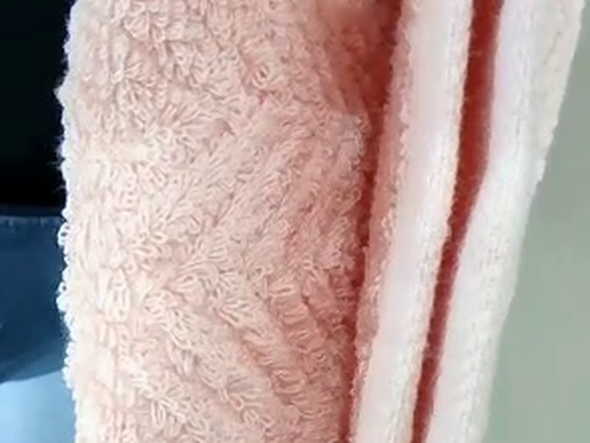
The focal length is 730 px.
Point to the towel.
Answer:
[320, 233]

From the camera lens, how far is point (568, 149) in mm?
465

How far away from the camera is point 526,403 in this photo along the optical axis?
1.573 feet

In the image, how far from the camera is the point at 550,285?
472 millimetres

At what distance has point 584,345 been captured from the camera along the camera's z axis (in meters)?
0.461
